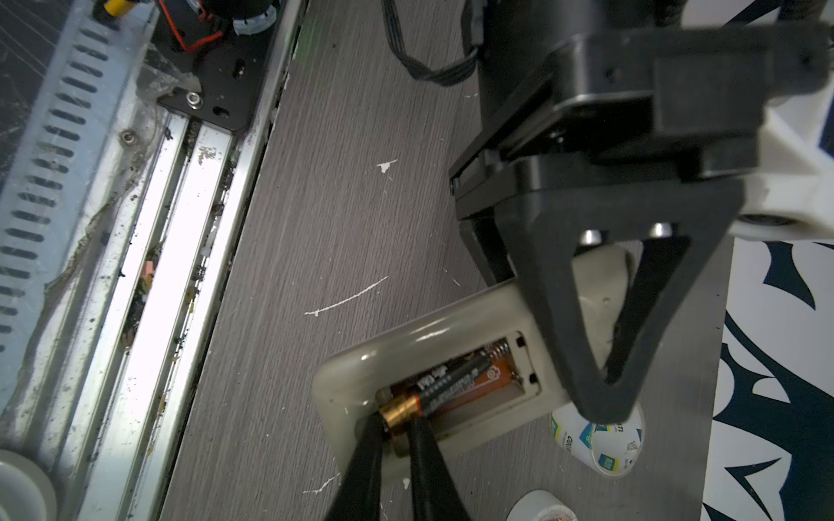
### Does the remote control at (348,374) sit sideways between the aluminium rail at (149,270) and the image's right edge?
yes

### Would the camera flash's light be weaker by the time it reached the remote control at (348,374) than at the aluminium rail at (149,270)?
no

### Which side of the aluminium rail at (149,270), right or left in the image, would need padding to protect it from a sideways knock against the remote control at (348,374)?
right

